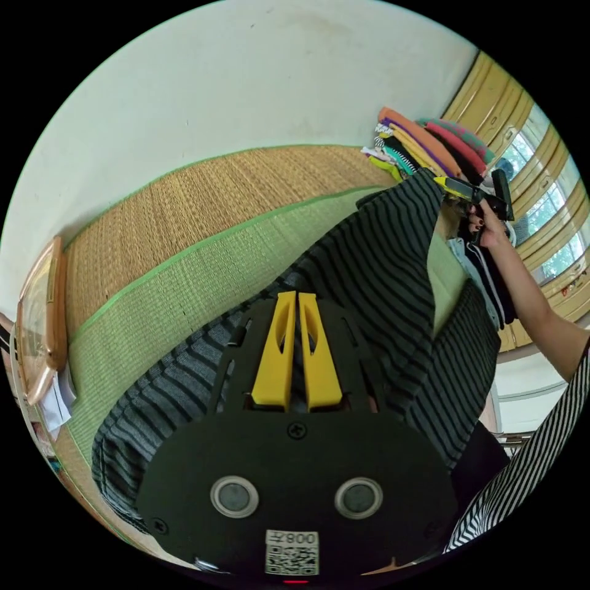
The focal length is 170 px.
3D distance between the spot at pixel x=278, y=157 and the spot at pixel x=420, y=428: 746 millimetres
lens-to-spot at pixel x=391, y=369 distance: 232 millimetres
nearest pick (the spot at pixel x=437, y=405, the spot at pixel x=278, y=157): The spot at pixel x=437, y=405
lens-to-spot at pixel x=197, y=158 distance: 339 millimetres
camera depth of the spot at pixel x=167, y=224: 267 millimetres
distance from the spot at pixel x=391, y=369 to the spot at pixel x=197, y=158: 675 millimetres
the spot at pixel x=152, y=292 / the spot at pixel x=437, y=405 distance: 567 millimetres
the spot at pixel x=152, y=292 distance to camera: 224 millimetres
